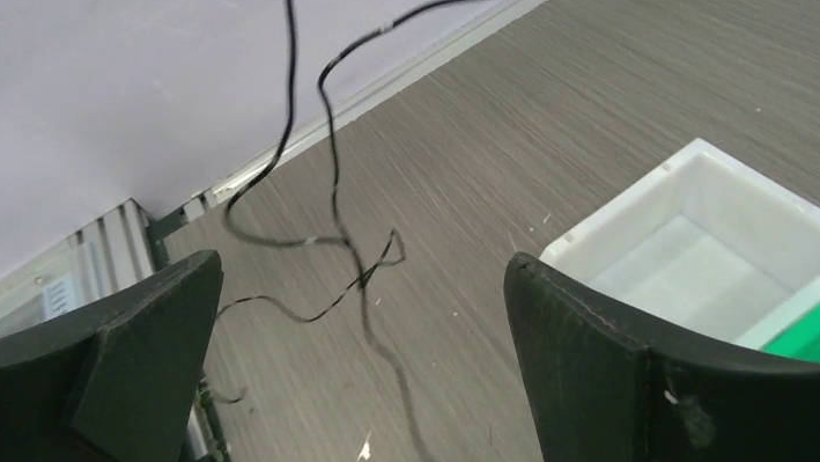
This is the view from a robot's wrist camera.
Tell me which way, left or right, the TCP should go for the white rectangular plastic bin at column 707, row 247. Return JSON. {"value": "right"}
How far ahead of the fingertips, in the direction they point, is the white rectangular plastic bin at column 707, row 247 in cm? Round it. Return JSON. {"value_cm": 14}
